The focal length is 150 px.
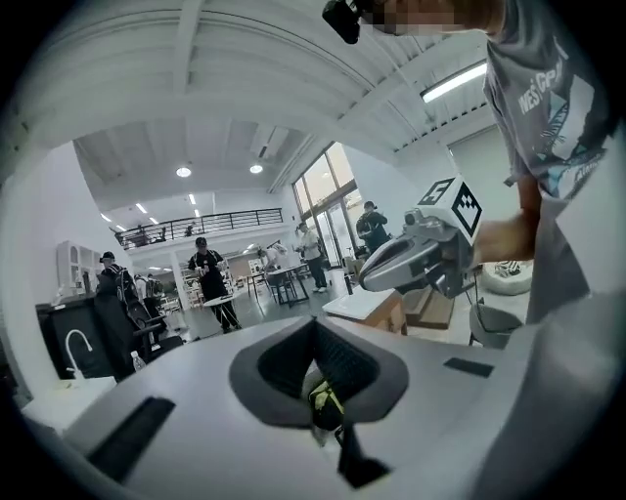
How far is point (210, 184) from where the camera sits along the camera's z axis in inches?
216.46

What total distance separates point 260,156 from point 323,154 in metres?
2.351

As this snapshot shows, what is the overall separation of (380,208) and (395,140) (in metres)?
1.689

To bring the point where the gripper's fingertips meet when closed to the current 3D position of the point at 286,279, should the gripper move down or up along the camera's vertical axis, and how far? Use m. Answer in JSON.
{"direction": "down", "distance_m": 0.730}

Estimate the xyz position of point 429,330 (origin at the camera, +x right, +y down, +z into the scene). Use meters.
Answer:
(1.370, 0.978, 1.308)

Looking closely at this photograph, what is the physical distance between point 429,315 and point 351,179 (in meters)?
4.273

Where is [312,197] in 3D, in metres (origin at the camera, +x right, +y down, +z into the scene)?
(0.011, -2.100, 6.059)

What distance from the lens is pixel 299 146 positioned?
461.1 cm

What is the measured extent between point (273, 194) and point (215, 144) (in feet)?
11.571

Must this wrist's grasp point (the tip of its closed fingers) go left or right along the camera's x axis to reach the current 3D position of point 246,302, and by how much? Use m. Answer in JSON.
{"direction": "left", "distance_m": 1.897}

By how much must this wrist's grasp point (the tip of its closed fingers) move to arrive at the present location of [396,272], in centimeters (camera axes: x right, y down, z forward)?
(9.8, -2.1, 5.9)

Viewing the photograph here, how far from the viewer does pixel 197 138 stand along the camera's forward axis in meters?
3.521

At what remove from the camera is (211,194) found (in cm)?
607.9

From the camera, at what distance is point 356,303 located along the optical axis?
1.092m

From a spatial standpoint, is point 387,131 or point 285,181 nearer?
point 387,131

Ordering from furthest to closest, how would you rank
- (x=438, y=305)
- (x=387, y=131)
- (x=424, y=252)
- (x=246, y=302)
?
(x=246, y=302)
(x=387, y=131)
(x=438, y=305)
(x=424, y=252)

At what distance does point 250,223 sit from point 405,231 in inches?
275.03

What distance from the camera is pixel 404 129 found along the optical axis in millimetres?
1998

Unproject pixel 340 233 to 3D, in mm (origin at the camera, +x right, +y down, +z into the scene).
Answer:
(1046, -484, 5301)

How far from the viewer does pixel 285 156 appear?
5.503 m

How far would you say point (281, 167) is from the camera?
592.1cm

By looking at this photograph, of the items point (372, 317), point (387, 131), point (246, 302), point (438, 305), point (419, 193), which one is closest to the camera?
point (372, 317)

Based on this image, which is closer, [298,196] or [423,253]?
[423,253]

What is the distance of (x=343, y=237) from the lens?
17.128ft

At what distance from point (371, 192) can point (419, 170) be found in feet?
4.355

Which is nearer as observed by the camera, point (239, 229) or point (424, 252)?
point (424, 252)

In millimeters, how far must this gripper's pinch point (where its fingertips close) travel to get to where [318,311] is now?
2401
